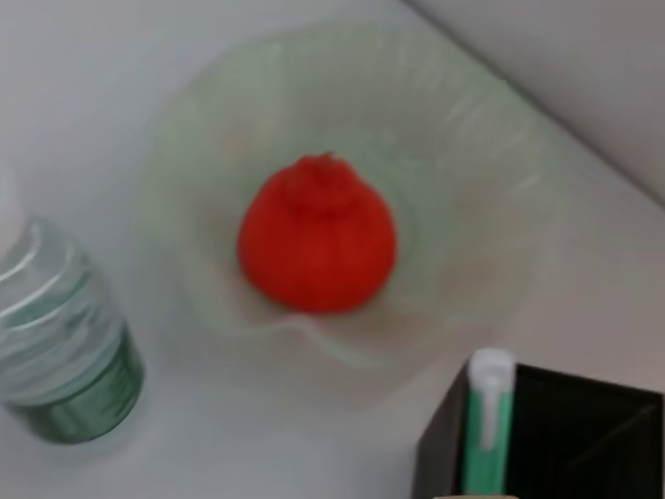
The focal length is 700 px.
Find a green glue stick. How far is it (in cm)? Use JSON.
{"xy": [492, 367], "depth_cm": 25.1}
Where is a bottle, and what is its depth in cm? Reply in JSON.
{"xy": [31, 321], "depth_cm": 24.0}
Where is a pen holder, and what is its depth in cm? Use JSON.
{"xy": [586, 452], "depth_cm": 30.0}
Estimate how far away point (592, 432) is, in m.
0.284
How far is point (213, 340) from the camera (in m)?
0.375
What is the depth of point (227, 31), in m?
0.502
